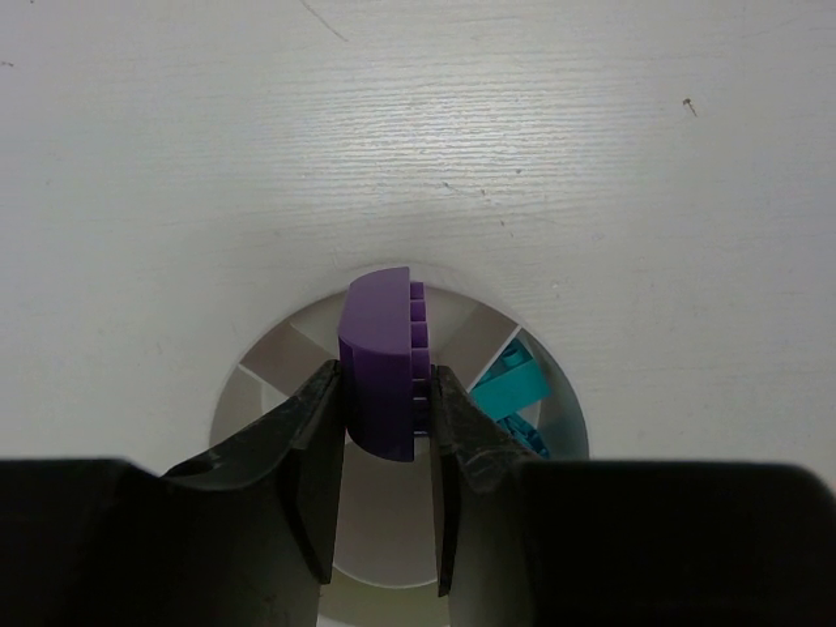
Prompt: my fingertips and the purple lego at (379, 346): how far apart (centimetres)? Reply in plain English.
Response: It's 1.9 cm.

